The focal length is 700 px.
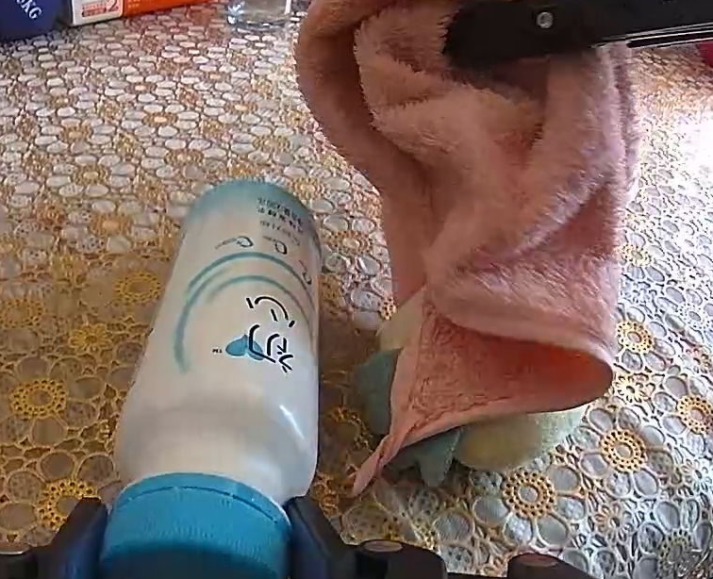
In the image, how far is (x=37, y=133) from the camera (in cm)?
35.7

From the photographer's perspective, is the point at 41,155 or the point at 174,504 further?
the point at 41,155

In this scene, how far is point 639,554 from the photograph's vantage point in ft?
0.729

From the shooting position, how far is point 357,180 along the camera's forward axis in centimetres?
35.9

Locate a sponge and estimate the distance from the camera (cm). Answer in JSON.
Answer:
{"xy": [505, 439], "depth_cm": 21.8}

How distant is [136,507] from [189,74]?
14.50 inches

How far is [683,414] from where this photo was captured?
273 millimetres

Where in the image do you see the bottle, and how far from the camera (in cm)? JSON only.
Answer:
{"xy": [232, 331], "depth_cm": 15.2}

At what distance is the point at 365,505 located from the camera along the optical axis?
218 millimetres

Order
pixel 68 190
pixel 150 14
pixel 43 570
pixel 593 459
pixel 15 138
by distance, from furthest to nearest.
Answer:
pixel 150 14 > pixel 15 138 > pixel 68 190 > pixel 593 459 > pixel 43 570

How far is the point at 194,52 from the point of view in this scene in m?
0.461

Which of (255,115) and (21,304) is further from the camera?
(255,115)

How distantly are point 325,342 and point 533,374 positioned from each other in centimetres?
9.6

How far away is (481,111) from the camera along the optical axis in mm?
203

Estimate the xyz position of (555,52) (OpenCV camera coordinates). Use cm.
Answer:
(5.9, -6.7, 18.8)

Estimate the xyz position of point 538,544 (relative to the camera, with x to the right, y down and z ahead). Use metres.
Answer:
(0.063, 0.081, 0.217)

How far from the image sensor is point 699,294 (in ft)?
1.111

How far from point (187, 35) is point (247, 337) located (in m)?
0.398

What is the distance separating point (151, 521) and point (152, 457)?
18 millimetres
